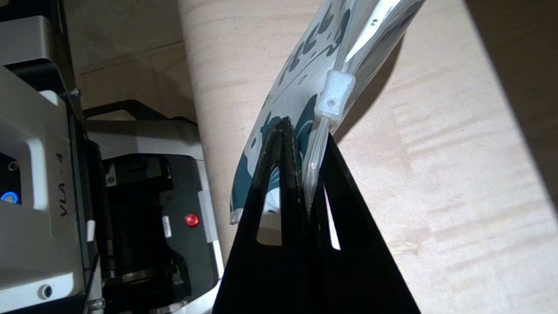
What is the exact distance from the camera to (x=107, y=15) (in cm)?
121.0

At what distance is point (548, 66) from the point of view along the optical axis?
0.884 feet

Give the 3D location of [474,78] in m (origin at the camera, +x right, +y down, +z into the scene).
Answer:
(0.135, -0.054, 0.267)

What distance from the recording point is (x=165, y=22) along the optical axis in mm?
1192

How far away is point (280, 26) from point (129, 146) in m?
0.621

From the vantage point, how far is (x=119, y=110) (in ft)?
2.949

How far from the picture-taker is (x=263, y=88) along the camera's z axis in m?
0.263

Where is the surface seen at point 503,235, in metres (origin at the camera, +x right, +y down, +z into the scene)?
(0.138, 0.048, 0.240)

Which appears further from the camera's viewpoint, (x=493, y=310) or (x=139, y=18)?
(x=139, y=18)

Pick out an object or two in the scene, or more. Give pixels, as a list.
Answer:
- bag (351, 19)
- white slider (335, 96)

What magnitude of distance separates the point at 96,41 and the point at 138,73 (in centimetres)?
19.7

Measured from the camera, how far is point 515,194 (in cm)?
24.6

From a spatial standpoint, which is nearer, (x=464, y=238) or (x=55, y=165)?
(x=464, y=238)

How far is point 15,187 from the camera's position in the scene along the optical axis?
1.174 ft

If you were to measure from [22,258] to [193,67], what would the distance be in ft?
0.589

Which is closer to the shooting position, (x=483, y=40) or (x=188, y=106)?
(x=483, y=40)

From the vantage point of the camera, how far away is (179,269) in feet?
2.626

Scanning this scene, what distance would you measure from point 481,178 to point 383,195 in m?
0.065
